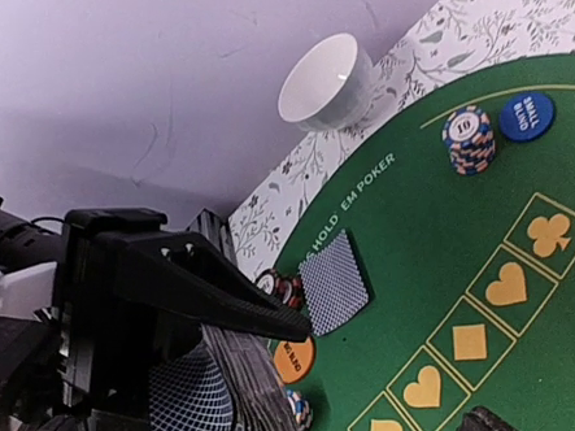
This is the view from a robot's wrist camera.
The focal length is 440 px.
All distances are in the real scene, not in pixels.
The segment joining pixel 316,312 and pixel 81,410 has a length of 245 mm.
The camera is separated from pixel 316,312 by 387 mm.
Between pixel 92,175 and pixel 304,59, the greater distance from the camera belongs to pixel 92,175.
Judging by eye, pixel 410,72 is 450 mm from the camera.
Pixel 321,209 appears at a camera distance of 457 mm.
